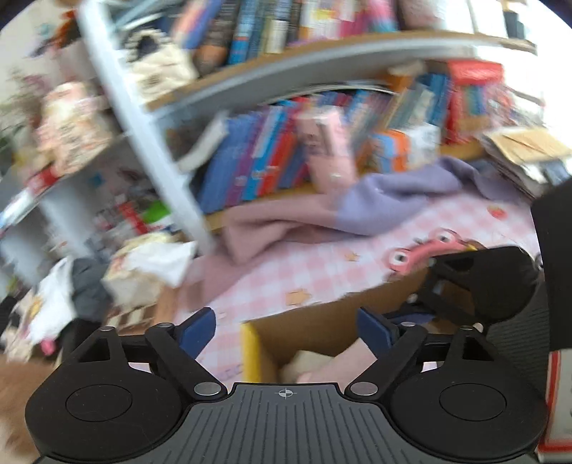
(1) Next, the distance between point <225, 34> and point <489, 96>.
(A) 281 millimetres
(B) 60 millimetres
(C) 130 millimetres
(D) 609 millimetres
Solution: D
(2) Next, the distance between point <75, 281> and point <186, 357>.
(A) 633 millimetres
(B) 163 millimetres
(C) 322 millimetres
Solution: A
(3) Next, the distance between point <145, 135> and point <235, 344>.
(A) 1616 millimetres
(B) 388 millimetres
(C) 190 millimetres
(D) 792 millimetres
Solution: B
